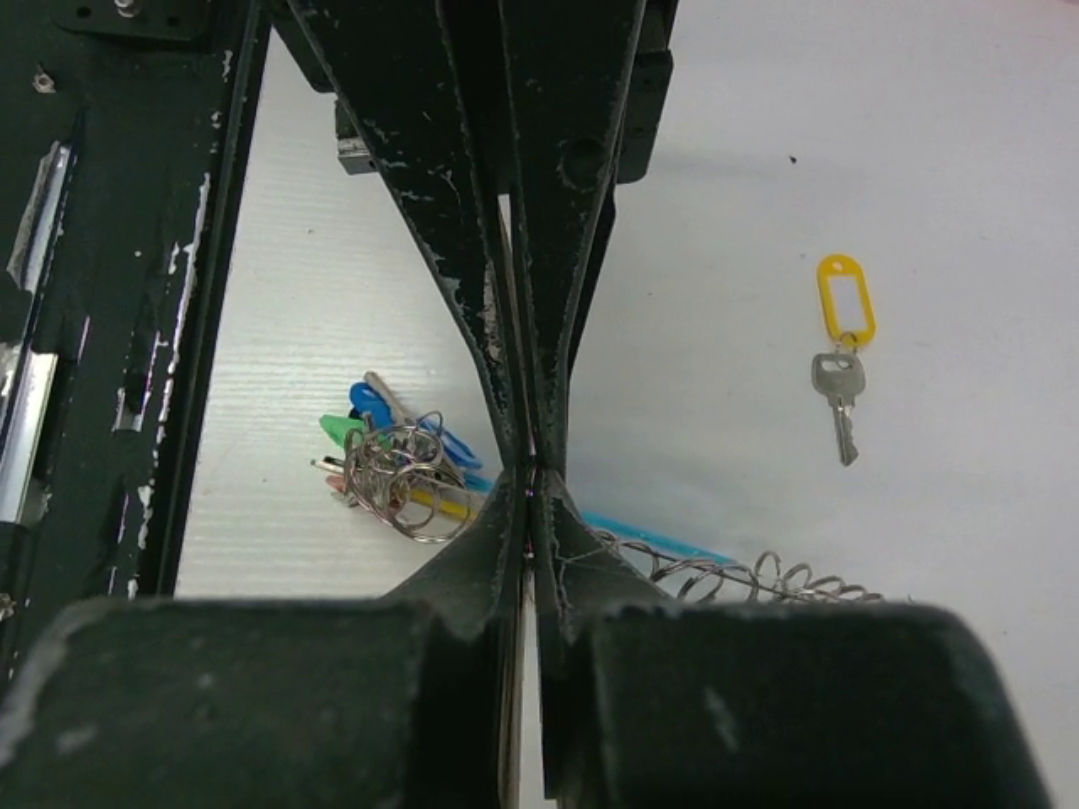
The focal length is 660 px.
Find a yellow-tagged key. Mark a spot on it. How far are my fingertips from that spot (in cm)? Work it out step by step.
Where the fingertips would meet: pixel (531, 481), depth ≈ 14.9 cm
Yellow-tagged key: pixel (840, 278), depth ≈ 31.8 cm
Forward = object depth − fingertip depth = 31.8 − 14.9 = 16.9 cm
Right of the fingertips ≈ 14.8 cm
Down from the fingertips ≈ -7.9 cm
Total distance = √(forward² + right² + down²) = √(16.9² + 14.8² + (-7.9)²) = 23.8 cm
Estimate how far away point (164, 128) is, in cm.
30.1
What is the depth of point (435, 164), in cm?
10.8
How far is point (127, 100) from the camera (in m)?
0.302
